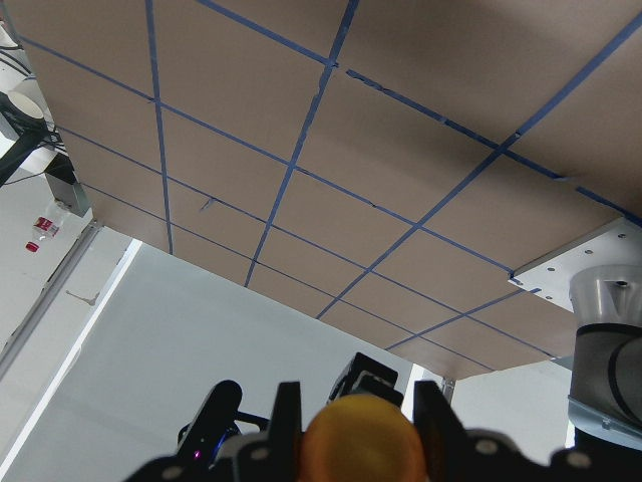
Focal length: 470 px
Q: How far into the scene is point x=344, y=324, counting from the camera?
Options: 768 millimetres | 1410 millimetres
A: 1410 millimetres
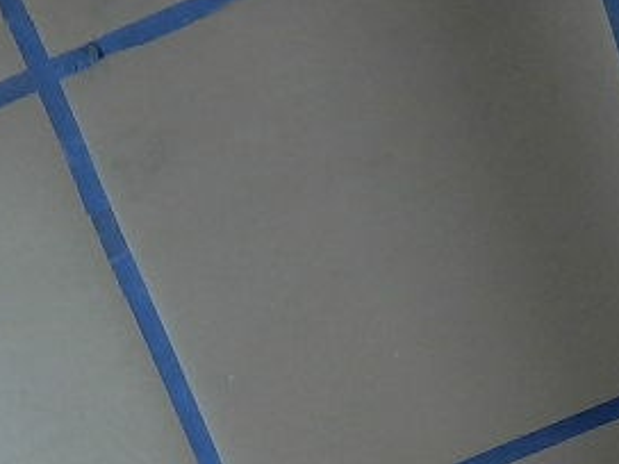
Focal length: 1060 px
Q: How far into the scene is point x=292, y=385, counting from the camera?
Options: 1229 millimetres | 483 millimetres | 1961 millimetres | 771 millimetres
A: 483 millimetres
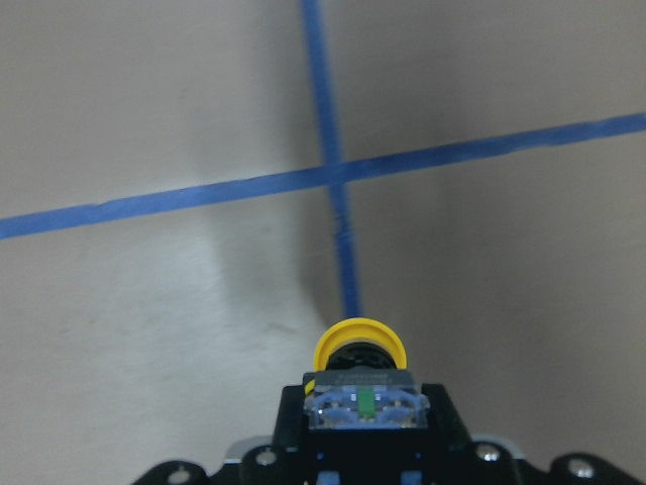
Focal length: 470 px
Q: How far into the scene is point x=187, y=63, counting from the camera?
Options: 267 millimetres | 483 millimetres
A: 267 millimetres
